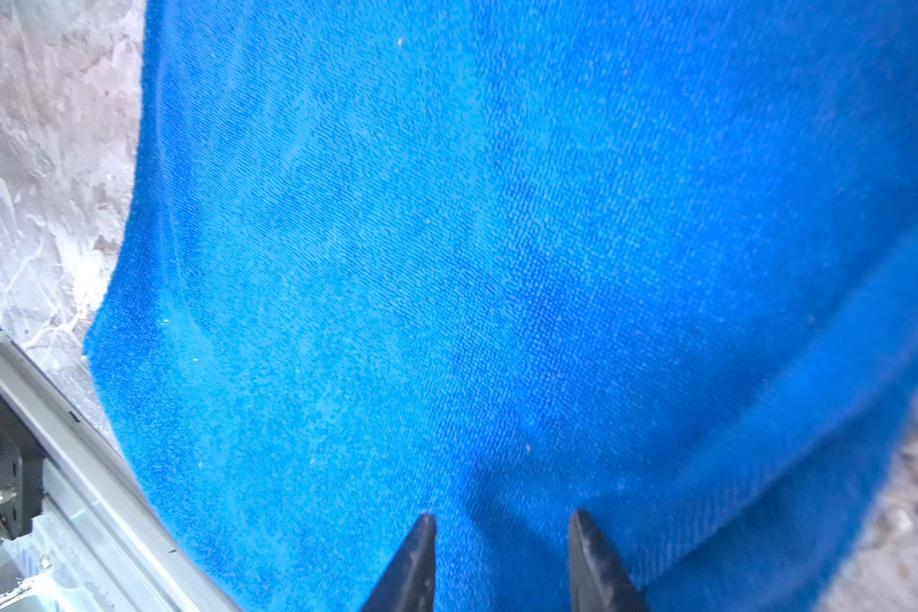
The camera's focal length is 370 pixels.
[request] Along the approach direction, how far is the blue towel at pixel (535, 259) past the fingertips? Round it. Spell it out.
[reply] one inch
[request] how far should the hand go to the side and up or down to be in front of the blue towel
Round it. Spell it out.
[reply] right: zero inches and up: two inches
